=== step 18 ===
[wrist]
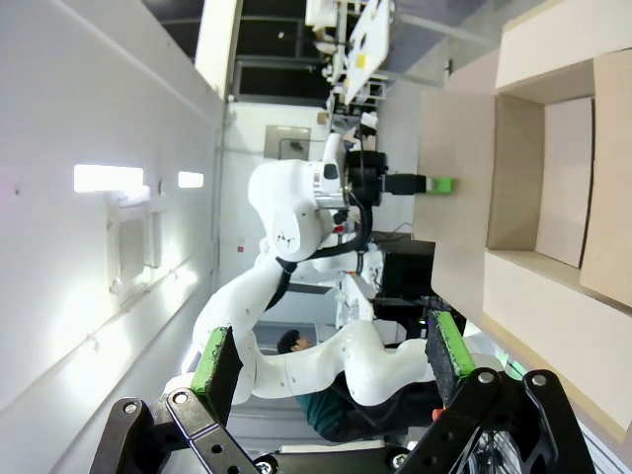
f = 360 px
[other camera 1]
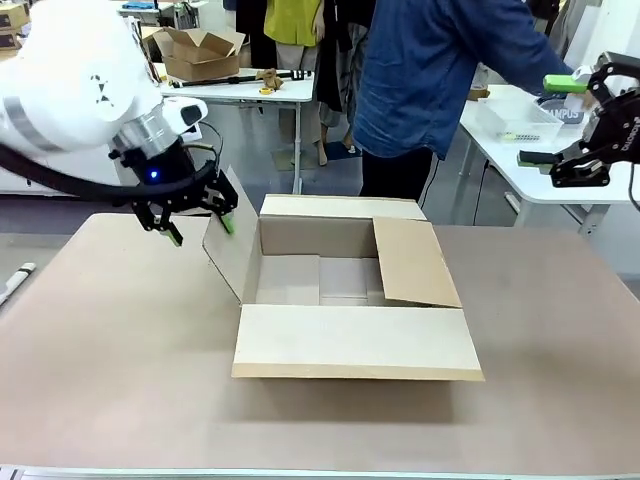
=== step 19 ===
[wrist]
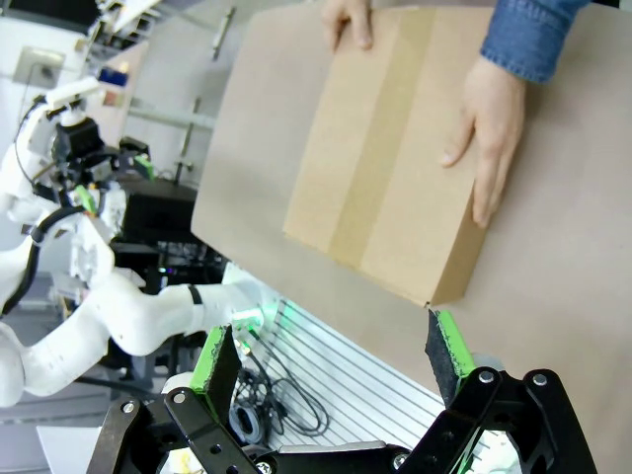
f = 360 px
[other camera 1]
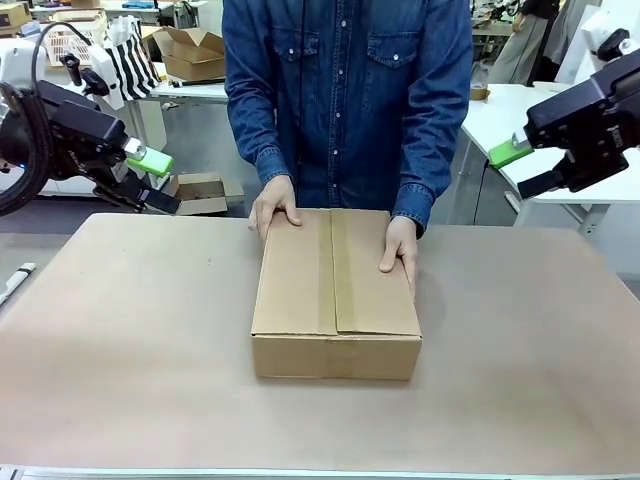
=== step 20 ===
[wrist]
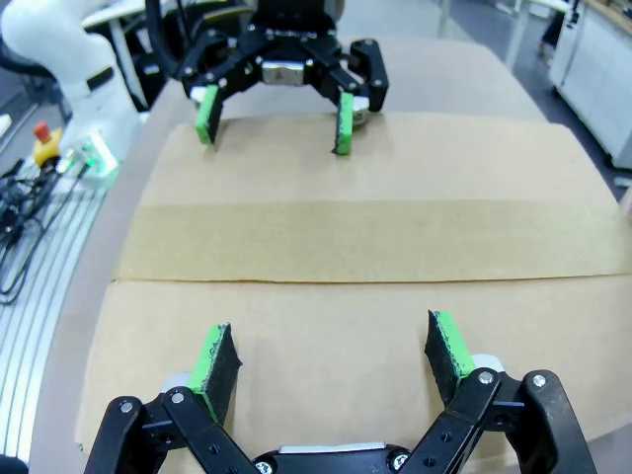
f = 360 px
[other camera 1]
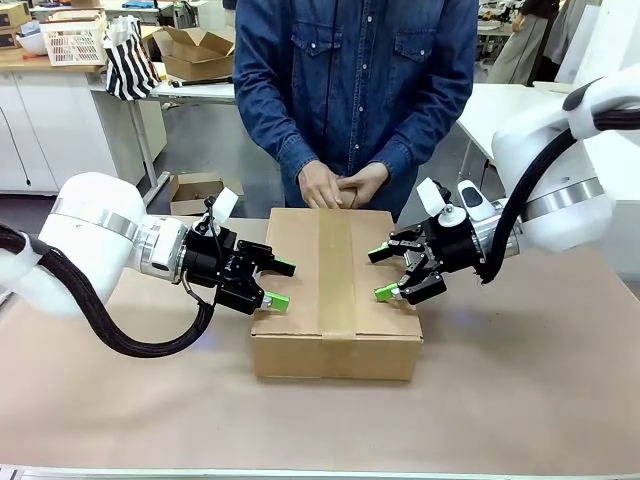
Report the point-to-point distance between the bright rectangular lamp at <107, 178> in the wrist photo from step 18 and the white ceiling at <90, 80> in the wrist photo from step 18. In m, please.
Around 0.70 m
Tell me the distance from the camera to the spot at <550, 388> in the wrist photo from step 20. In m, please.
Around 0.08 m
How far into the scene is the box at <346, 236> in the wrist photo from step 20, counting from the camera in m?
Around 0.19 m
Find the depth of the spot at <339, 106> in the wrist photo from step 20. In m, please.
Around 0.23 m
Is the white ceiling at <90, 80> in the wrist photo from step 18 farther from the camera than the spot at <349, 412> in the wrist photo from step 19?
Yes
